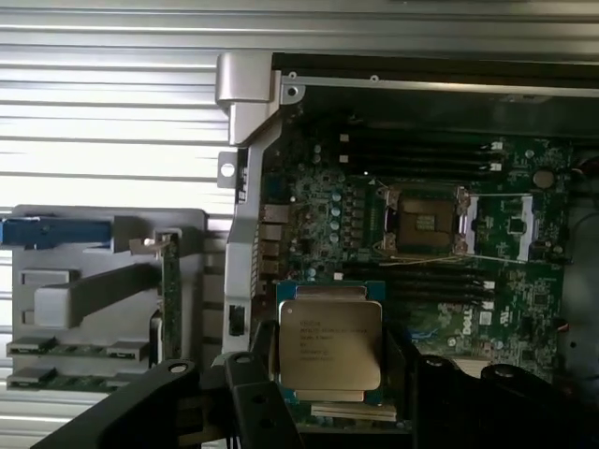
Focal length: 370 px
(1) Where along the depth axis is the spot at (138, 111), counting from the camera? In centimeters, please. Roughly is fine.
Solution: It's roughly 40 centimeters from the lens.
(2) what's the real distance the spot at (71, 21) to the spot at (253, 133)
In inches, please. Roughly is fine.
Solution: Roughly 13 inches in a straight line.
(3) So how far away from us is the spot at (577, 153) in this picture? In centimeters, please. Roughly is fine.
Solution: The depth is 37 centimeters.
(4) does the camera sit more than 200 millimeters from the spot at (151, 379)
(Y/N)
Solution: N
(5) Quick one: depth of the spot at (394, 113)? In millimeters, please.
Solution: About 319 millimeters.
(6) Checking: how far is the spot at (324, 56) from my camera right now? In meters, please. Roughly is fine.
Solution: Estimated at 0.22 meters.
